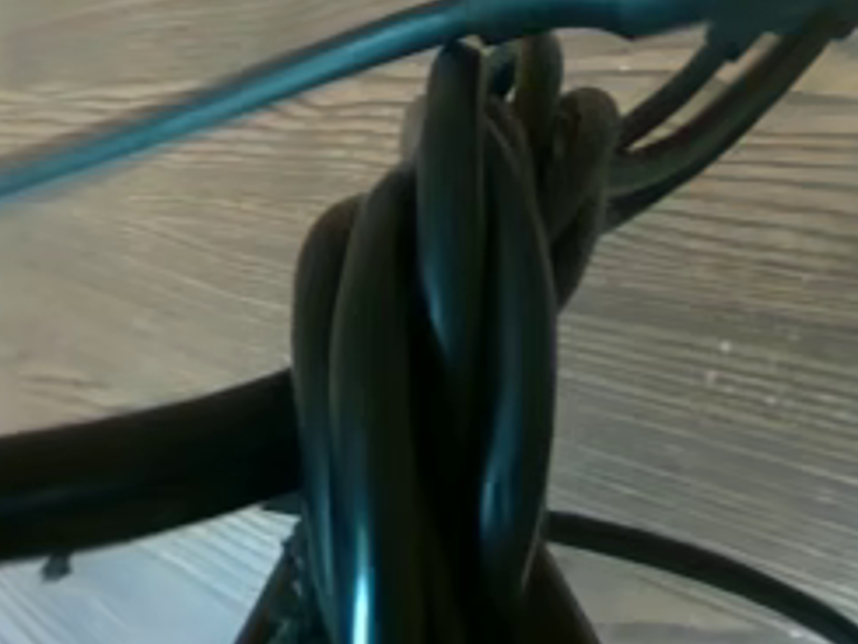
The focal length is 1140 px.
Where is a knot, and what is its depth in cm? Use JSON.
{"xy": [446, 260], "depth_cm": 8.8}
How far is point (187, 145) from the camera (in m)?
0.547
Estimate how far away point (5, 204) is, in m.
0.720
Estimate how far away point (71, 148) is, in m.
0.617
